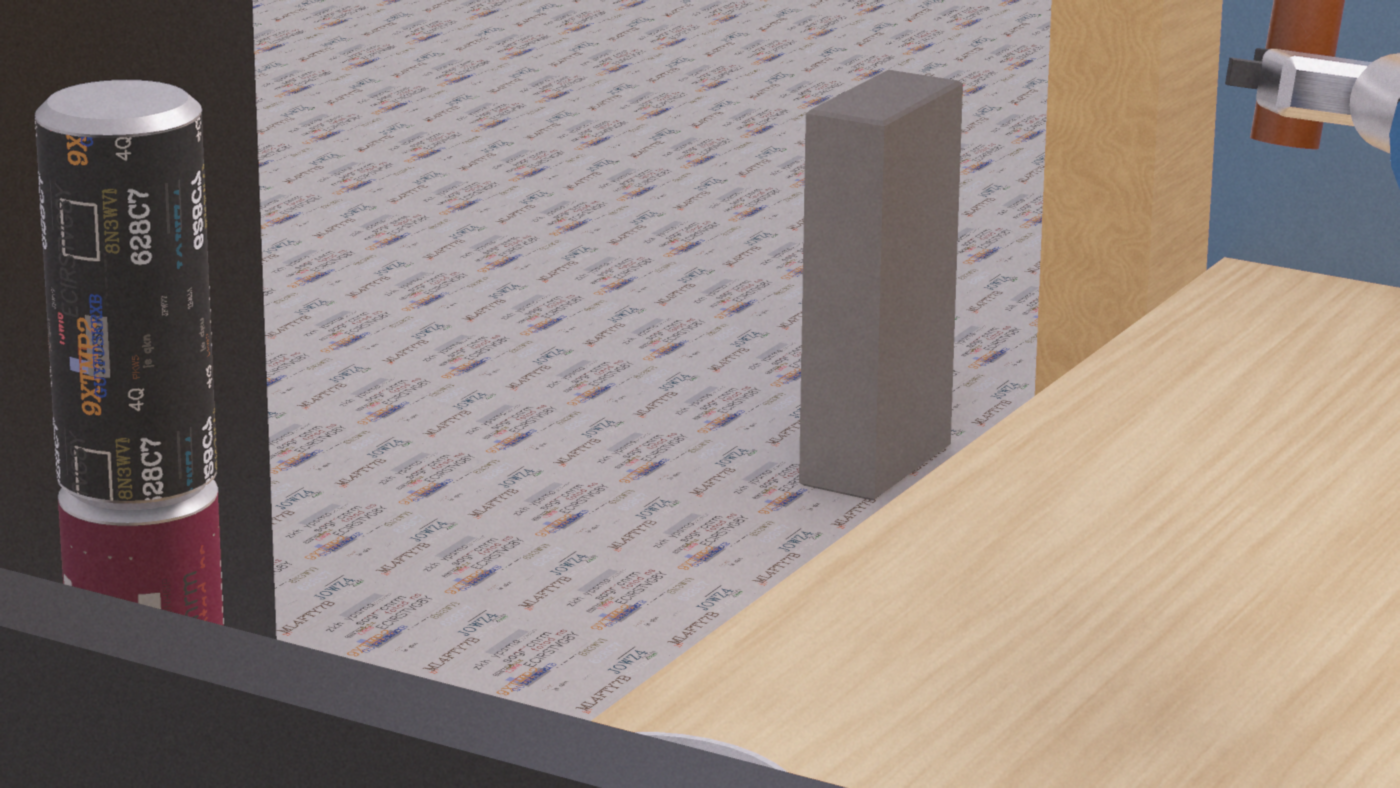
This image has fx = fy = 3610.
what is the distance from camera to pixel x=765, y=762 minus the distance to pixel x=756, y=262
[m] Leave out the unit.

-2.95

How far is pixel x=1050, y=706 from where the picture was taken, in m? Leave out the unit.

1.70

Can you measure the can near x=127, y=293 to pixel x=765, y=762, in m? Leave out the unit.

0.47

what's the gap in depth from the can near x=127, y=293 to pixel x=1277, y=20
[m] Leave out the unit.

0.54

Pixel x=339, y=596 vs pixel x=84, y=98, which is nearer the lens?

pixel x=84, y=98

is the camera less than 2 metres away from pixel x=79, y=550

yes

